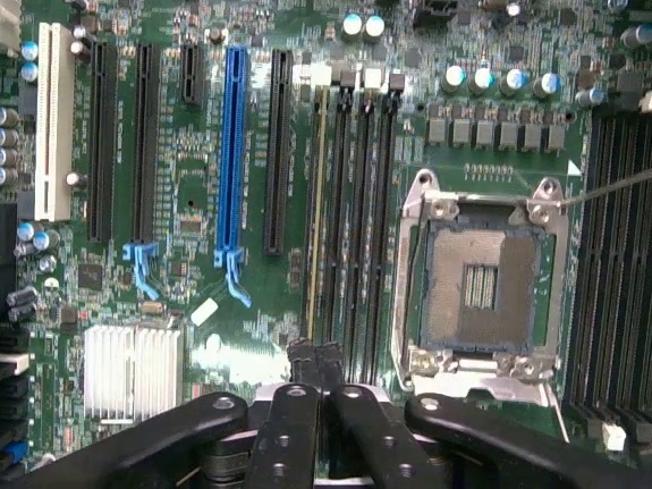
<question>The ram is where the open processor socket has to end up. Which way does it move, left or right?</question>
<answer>left</answer>
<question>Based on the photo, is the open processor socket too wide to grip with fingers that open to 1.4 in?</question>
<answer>yes</answer>
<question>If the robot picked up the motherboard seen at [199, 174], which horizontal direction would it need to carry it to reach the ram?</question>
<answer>right</answer>
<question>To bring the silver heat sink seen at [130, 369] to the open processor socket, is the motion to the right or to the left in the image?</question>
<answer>right</answer>
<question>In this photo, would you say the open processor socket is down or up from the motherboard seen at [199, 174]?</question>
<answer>down</answer>
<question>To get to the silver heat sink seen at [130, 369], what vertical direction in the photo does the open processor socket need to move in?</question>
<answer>down</answer>
